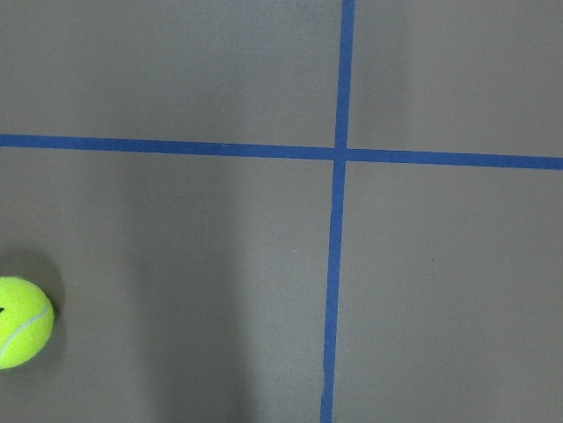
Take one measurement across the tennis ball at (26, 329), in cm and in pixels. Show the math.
True size ≈ 5.9 cm
Opposite edges: (26, 281), (26, 360)
Size in the image = 360 - 281 = 79 px
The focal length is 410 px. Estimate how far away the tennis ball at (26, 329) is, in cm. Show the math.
Distance = focal length · true size / size in the image = 410 · 5.9 / 79 = 30.6 cm
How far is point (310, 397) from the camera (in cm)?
35.1
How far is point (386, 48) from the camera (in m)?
0.325
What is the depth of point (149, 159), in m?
0.334
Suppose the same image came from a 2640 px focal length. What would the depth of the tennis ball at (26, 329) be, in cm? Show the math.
Distance = focal length · true size / size in the image = 2640 · 5.9 / 79 = 197.2 cm
